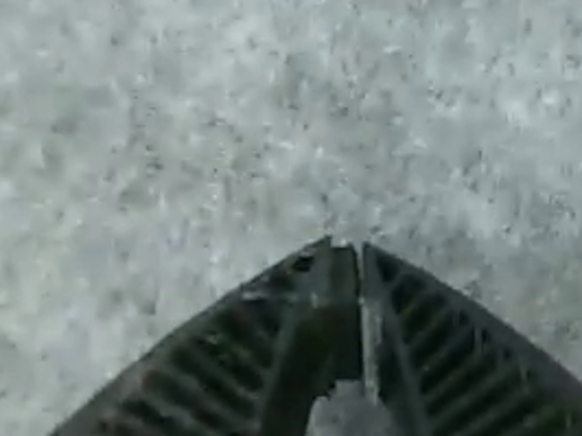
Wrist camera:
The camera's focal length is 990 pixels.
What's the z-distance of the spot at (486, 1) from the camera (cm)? 13.7 cm
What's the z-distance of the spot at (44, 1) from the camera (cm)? 13.6 cm
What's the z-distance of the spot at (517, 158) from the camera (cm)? 13.9 cm
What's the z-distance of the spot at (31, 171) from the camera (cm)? 13.7 cm
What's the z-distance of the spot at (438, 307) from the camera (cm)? 11.9 cm
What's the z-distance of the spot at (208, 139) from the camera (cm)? 13.7 cm
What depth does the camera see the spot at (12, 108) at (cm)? 13.6 cm
